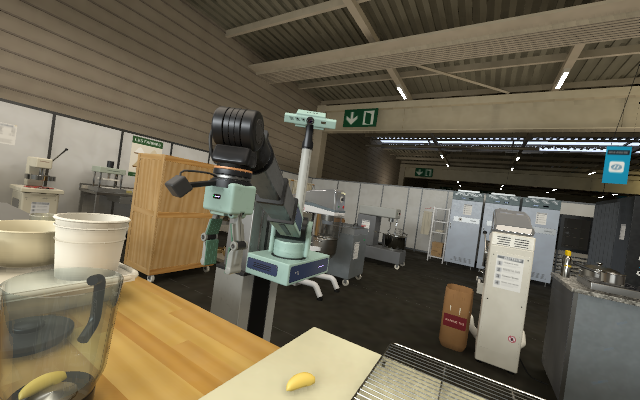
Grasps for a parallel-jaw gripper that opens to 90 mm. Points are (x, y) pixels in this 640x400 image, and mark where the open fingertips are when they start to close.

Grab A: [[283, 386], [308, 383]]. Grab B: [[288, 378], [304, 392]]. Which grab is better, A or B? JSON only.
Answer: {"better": "B", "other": "finger_hits_object"}

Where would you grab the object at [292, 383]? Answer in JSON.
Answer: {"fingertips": [[281, 391], [316, 377]]}

